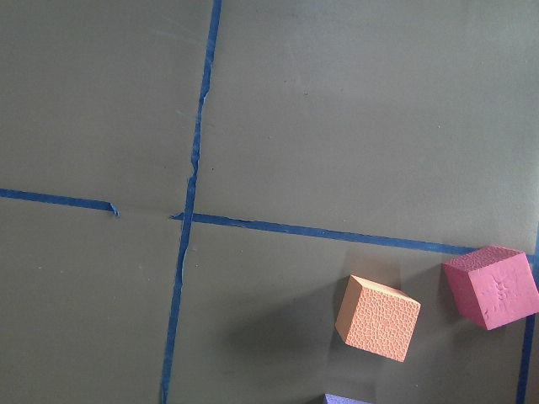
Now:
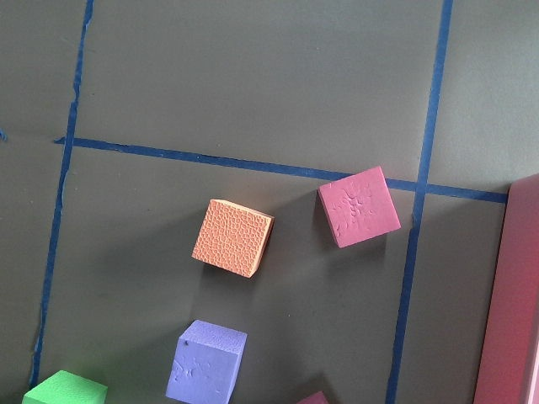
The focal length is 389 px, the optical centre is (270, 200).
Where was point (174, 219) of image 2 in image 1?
[300, 294]
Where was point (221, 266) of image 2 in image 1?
[376, 352]
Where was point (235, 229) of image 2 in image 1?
[388, 315]
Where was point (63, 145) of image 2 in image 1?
[182, 221]
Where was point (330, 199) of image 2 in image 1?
[479, 284]
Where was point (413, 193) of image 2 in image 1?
[532, 265]
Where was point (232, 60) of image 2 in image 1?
[355, 136]
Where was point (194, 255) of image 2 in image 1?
[347, 342]
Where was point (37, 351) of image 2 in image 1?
out of view
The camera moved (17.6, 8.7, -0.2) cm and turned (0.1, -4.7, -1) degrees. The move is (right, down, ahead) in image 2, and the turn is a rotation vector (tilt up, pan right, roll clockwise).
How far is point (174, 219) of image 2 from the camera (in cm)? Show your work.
Same point in image 1: (300, 294)
Lens distortion: small
With the camera's turn undone = (300, 294) rotated by (-0.1, 4.7, 1) degrees = (331, 296)
Shift in x = 331 − 174 = 157 px
Pixels from centre = 331 − 270 = 61 px
Depth = (focal length × move right − pixels from centre × move ahead) / shift = (389 × 17.6 − 61 × (-0.2)) / 157 = (6846.4 − (-12.2)) / 157 = 6858.6 / 157 = 43.7 cm
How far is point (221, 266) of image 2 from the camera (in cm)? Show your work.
Same point in image 1: (376, 352)
Lens distortion: small
With the camera's turn undone = (376, 352) rotated by (-0.1, 4.7, 1) degrees = (408, 359)
Shift in x = 408 − 221 = 187 px
Pixels from centre = 408 − 270 = 138 px
Depth = (focal length × move right − pixels from centre × move ahead) / shift = (389 × 17.6 − 138 × (-0.2)) / 187 = (6846.4 − (-27.6)) / 187 = 6874 / 187 = 36.8 cm
